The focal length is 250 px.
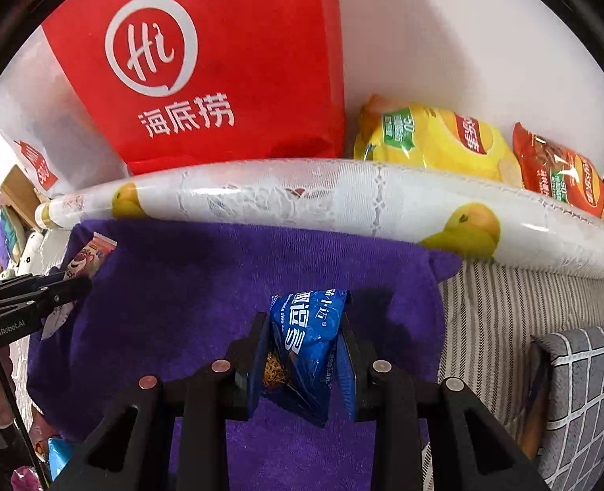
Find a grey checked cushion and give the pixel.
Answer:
[575, 385]

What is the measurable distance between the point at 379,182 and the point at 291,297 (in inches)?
3.00

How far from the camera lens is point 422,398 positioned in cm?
6.0

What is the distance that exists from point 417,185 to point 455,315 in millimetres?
94

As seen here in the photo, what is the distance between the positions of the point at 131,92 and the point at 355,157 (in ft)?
0.63

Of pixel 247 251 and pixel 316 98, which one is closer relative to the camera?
pixel 316 98

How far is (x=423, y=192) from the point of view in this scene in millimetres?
120

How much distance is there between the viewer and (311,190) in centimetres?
13.2

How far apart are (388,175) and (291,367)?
108 mm

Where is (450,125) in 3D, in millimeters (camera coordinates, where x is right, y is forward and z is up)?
(128, 165, 105)

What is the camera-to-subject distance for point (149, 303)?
0.17 metres

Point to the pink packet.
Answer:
[88,254]

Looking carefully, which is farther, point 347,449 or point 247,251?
point 247,251

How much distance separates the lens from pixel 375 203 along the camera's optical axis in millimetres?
127

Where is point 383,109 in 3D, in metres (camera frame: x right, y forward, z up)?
(0.072, 0.185, 0.122)

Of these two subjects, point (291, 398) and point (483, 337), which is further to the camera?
point (483, 337)

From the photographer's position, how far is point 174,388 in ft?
0.20

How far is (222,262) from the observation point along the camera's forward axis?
0.541 ft

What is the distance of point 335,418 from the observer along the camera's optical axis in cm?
11.3

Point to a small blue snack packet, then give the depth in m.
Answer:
[305,337], 0.097 m
